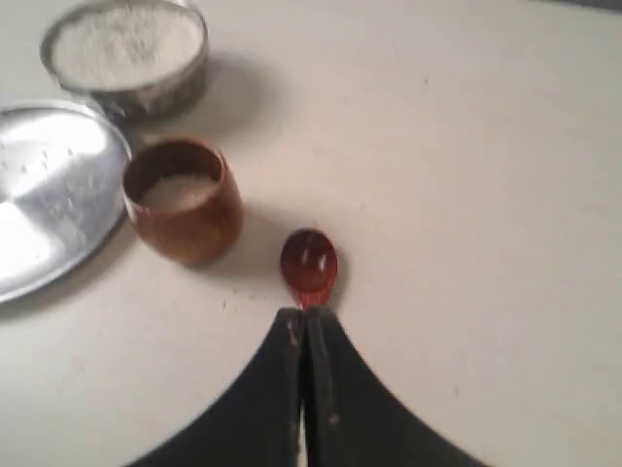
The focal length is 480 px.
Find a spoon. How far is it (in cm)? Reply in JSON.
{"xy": [307, 255], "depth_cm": 34.3}
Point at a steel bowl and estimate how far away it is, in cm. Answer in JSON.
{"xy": [158, 97], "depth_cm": 40.0}
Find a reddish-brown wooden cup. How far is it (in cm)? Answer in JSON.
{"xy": [190, 235], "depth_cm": 30.9}
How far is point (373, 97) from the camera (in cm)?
46.0
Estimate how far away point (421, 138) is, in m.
0.43
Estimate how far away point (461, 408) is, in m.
0.30
